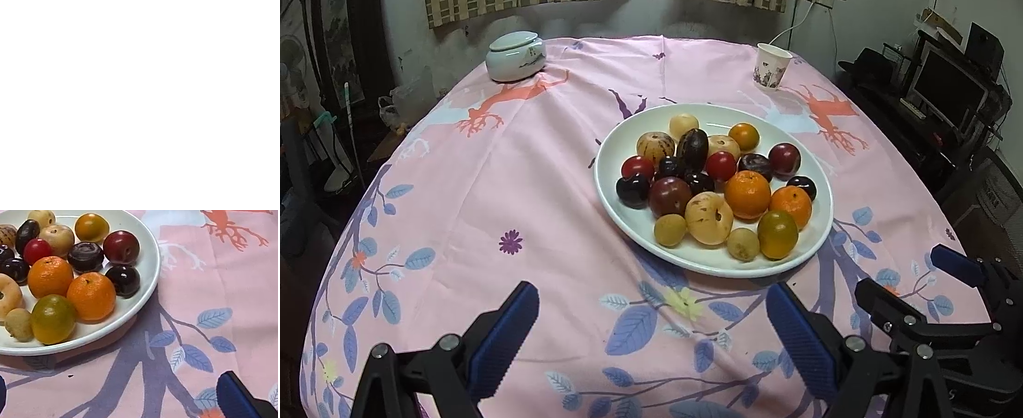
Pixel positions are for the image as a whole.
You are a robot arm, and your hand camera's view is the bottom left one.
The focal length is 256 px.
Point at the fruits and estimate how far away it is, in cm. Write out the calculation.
Position in the image: (41, 268)
Edges: (27, 279), (73, 275)
Span in pixels = √((73 − 27)² + (279 − 275)²) = 46 px
Physical span ≈ 4.5 cm
Distance from the camera = focal length × physical span ÷ span in pixels = 256 × 4.5 ÷ 46 = 25.0 cm
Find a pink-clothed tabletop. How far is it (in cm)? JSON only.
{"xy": [262, 322], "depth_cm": 23.8}
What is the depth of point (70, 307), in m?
0.210
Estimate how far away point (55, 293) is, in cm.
23.6
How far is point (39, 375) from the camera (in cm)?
21.1
